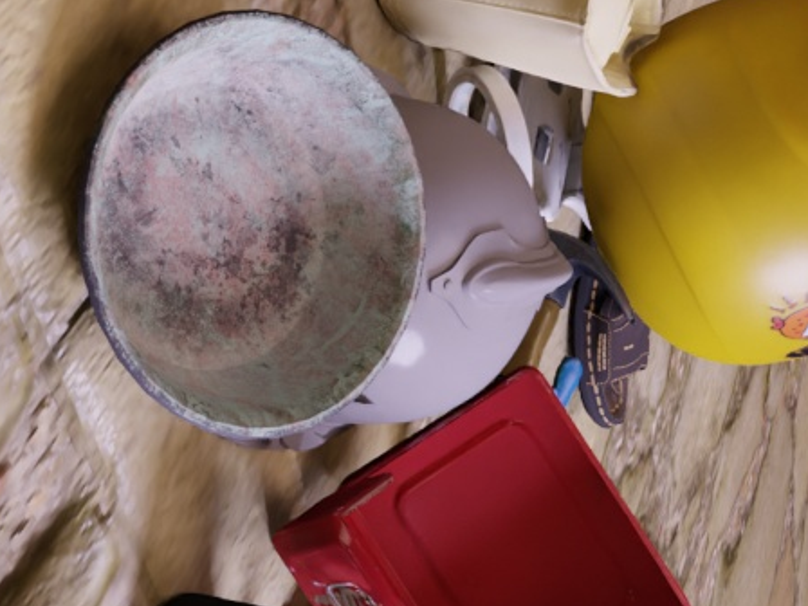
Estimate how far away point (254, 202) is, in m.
0.604
